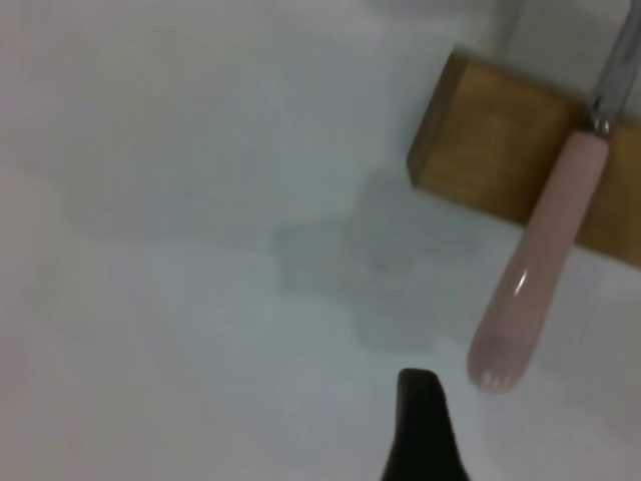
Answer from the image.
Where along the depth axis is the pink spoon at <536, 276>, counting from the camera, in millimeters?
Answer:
approximately 139 mm
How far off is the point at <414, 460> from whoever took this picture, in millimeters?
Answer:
approximately 92 mm
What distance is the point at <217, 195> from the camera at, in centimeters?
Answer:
approximately 18.8 cm
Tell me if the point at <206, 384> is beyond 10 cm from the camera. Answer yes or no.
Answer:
yes
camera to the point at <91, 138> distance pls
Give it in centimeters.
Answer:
approximately 18.5 cm
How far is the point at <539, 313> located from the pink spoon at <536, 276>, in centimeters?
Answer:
approximately 0.9 cm
